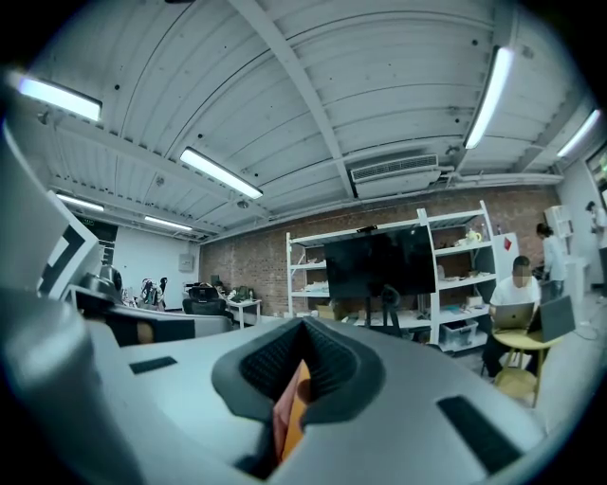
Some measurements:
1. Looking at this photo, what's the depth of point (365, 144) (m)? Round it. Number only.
1.5
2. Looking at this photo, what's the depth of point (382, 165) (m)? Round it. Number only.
1.6
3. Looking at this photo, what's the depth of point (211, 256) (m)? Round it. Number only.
4.2
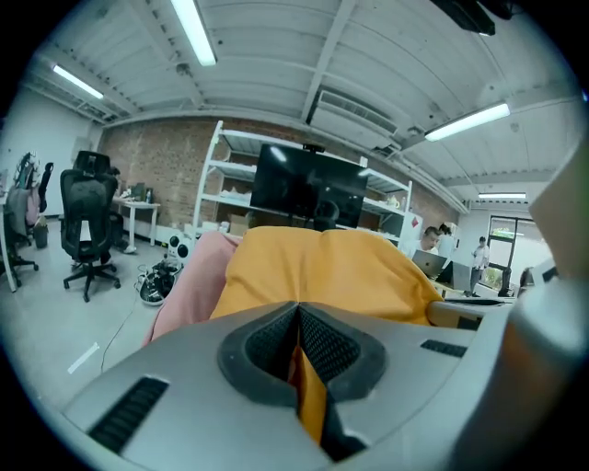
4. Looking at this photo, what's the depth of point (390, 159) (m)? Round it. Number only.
2.2
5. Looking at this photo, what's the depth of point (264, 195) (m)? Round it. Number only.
1.4
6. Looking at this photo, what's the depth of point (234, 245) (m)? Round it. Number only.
0.4
